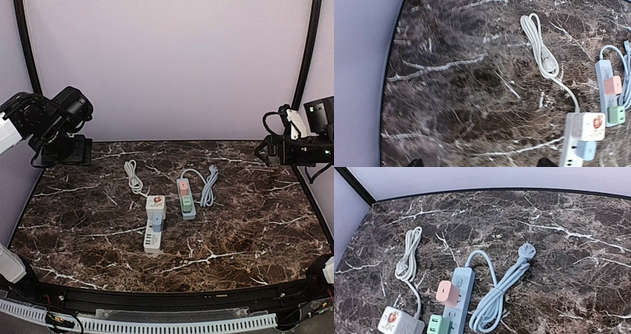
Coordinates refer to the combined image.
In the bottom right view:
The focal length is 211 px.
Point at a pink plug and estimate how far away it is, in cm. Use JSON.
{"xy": [448, 293], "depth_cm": 39.6}
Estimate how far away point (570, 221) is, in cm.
48.0
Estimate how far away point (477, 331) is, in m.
0.40
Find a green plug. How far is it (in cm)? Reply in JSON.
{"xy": [439, 326], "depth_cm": 36.7}
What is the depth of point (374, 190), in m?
0.75
